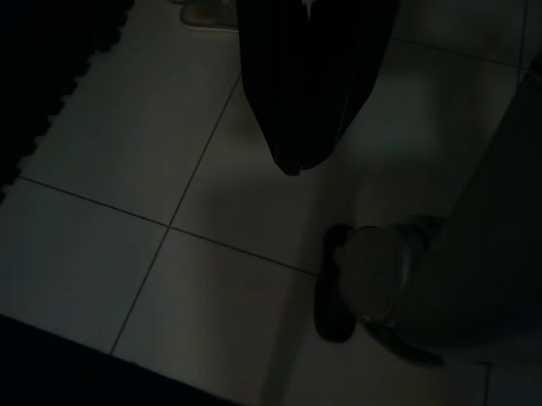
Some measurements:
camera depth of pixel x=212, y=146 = 68.9 centimeters
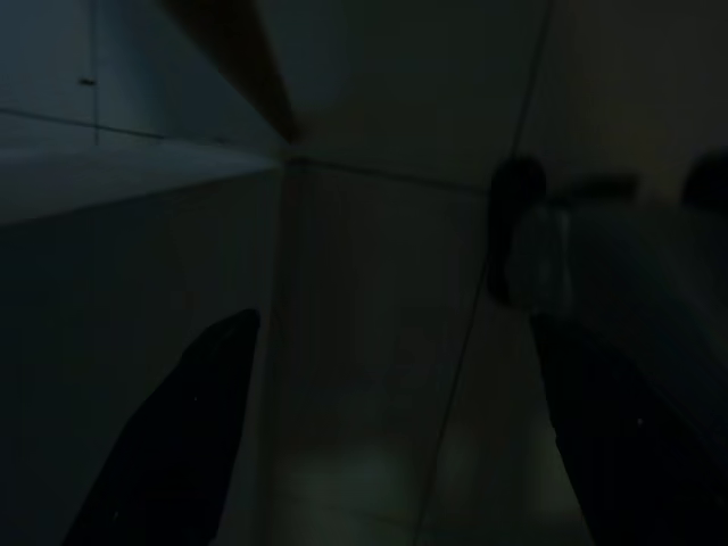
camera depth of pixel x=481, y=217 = 58.7 centimeters
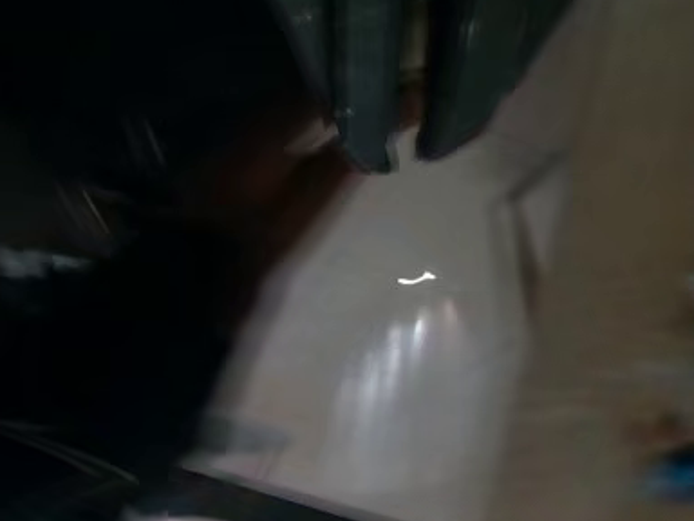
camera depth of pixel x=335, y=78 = 7.8 centimeters
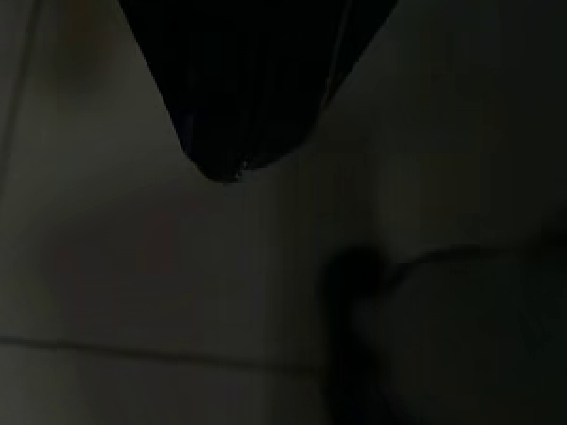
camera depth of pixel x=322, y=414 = 57.3 centimeters
